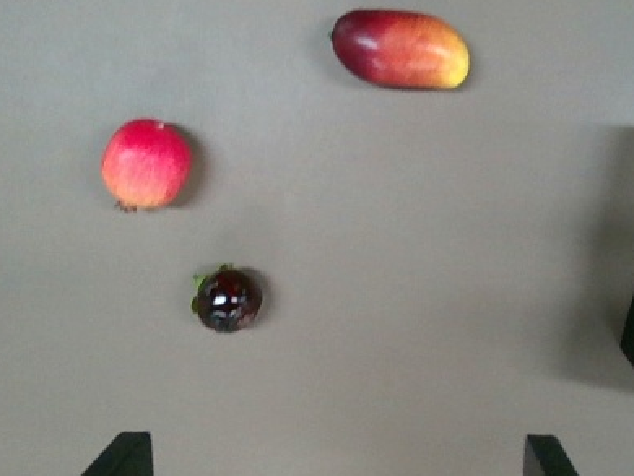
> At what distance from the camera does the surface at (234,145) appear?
60.7 centimetres
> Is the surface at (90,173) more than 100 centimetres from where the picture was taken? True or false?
false
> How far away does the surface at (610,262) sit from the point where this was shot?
58.4 centimetres
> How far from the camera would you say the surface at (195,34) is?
59.4 centimetres
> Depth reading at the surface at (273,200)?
61.0 centimetres
